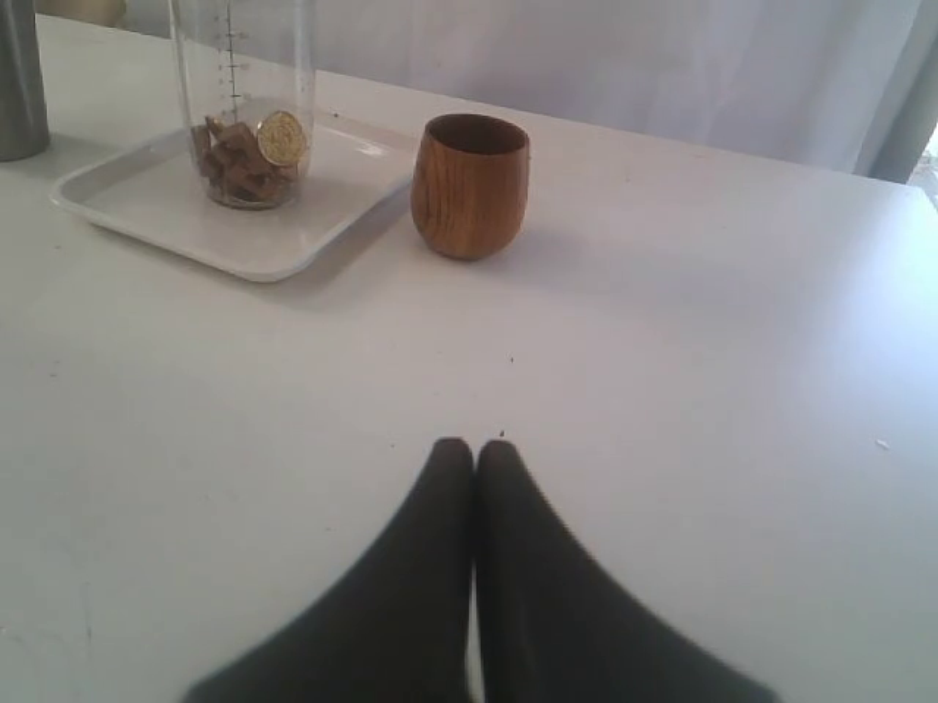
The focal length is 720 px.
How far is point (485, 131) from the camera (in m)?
0.461
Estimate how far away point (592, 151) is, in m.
0.660
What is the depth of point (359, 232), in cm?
48.7
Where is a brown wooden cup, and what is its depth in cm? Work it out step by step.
Pixel: (469, 188)
Opposite edges: (457, 260), (482, 114)
Size in the image = √((482 − 457)² + (260 − 114)²) = 148 px
Real size ≈ 9.4 cm
Depth = focal length × real size ÷ size in the image = 720 × 9.4 ÷ 148 = 45.7 cm
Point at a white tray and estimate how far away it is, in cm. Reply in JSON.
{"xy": [163, 198], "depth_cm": 49.4}
